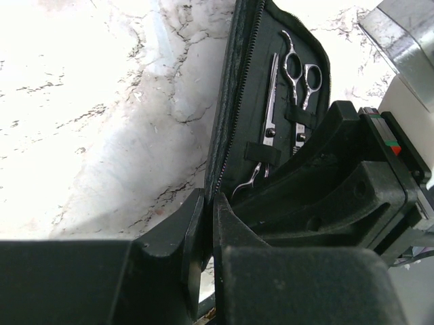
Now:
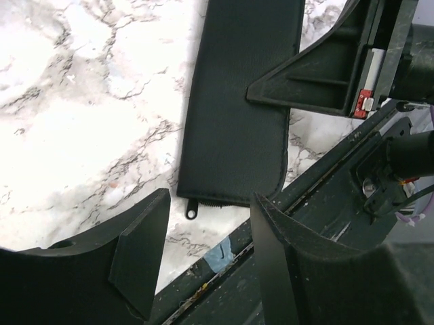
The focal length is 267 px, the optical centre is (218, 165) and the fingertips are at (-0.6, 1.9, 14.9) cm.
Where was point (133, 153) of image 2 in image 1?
[182, 181]
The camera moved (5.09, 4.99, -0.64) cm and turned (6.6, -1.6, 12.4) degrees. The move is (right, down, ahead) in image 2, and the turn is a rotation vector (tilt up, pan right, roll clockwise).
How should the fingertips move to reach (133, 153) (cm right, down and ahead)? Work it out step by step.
Same point in image 1: (182, 181)
Lens distortion: small
With the camera's turn undone = (182, 181) rotated by (-6.6, 1.6, -12.4) degrees = (197, 219)
Parallax in y = 219 - 153 = 66 px
Pixels from centre = 219 - 165 = 54 px
Depth = (focal length * move down - pixels from centre * move ahead) / parallax = (267 * 4.99 - 54 * (-0.64)) / 66 = (1332.33 - (-34.56)) / 66 = 1366.89 / 66 = 20.7 cm
Right of the camera = (x - centre x) * depth / focal length = (133 - 218) * 20.7 / 267 = -6.6 cm
Down from the camera = (y - centre y) * depth / focal length = (153 - 165) * 20.7 / 267 = -0.9 cm
Offset = (right, down, depth) - fingertips = (-6.6, -0.9, 20.7) - (-0.6, 1.9, 14.9) = (-6.0, -2.8, 5.8) cm
Between the fingers? no
